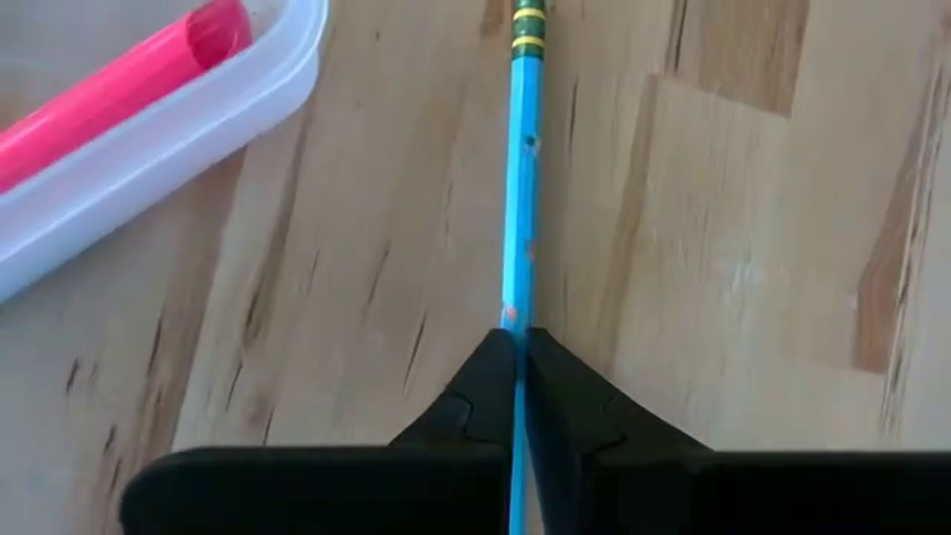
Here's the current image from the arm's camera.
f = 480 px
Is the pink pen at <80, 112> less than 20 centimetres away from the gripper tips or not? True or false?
True
